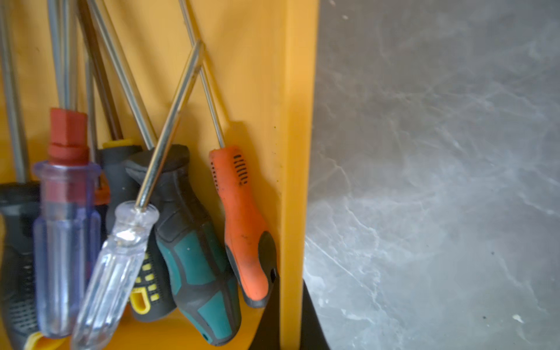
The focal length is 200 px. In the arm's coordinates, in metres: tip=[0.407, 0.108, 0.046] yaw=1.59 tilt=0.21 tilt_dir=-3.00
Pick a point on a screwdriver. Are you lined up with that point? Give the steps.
Screwdriver: pixel (249, 241)
Where the gripper would land: (285, 237)
Offset right in the image ≈ -0.019 m
Offset up in the image ≈ 0.016 m, ignoring height (the point only appears below the landing spot because of the viewpoint)
Image right, in the arm's axes = (cos(yaw), sin(yaw)) = (cos(1.59), sin(1.59)) = (-0.019, 1.000)
Image up, in the arm's axes = (-sin(yaw), cos(yaw)) = (-1.000, -0.019)
Move = offset right × image right + offset up × image up = -0.019 × (-0.019, 1.000) + 0.016 × (-1.000, -0.019) = (-0.016, -0.019) m
Target = tip + move = (0.407, 0.108) + (-0.016, -0.019) = (0.391, 0.089) m
Distance to move = √((-0.016)² + (-0.019)²) = 0.025 m
Lined up (within 0.02 m)? 0.025 ≥ 0.02, so no
